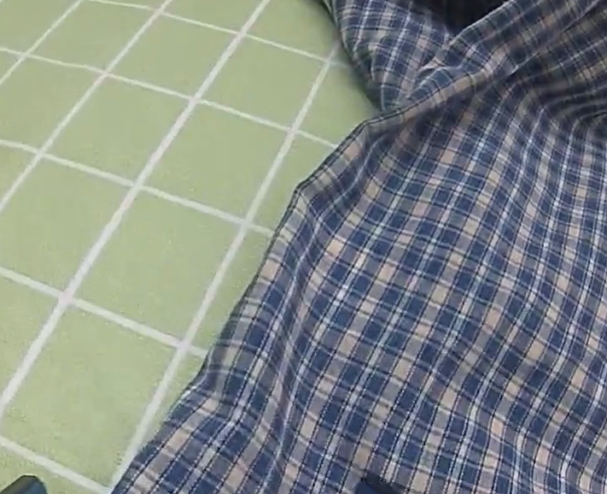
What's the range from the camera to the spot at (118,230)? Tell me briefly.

Looks like 19.5 centimeters.

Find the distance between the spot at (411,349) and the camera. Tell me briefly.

Looks like 18.2 centimeters.

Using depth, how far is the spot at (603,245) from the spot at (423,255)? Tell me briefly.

Estimated: 7.8 centimeters.

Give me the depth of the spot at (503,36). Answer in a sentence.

The camera is 23.0 centimeters from the spot at (503,36).

